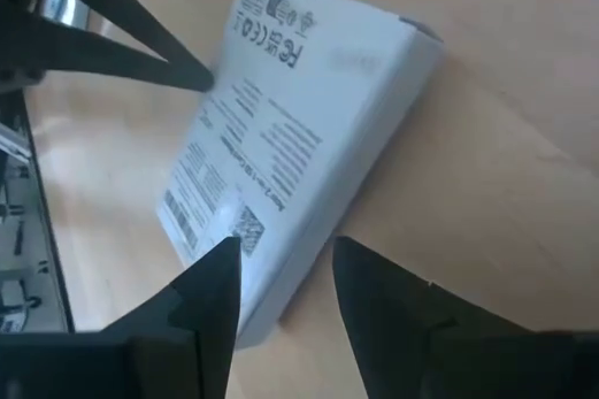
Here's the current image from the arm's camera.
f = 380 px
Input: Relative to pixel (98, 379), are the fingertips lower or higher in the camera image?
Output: Higher.
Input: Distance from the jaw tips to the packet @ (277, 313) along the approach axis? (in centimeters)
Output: 1.0 centimeters.
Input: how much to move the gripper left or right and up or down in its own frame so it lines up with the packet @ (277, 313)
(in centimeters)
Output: Left 0.4 centimeters, down 2.9 centimeters.
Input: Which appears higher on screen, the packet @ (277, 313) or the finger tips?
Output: The finger tips.
